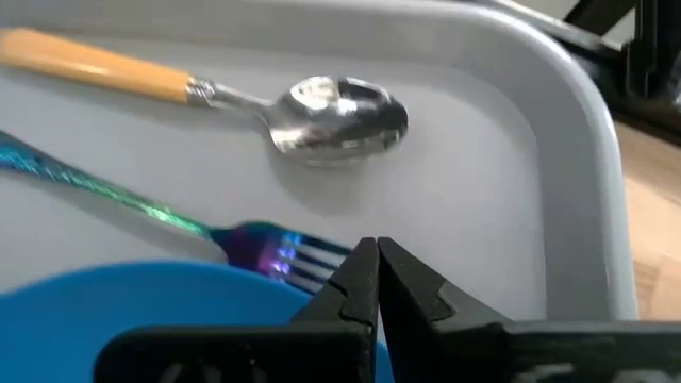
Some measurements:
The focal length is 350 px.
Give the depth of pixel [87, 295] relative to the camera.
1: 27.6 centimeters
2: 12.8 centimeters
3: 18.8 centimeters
2
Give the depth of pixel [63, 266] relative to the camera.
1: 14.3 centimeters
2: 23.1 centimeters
1
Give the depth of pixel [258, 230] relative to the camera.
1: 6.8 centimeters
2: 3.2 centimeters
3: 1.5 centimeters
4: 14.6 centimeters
4
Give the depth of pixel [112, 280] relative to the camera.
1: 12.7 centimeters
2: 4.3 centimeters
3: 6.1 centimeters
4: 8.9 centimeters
1
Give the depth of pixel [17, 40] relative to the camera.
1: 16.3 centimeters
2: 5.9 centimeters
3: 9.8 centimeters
1
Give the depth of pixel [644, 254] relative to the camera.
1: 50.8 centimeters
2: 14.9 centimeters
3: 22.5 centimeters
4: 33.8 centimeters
2
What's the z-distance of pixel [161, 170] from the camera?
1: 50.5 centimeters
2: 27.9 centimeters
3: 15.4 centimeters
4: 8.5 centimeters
3
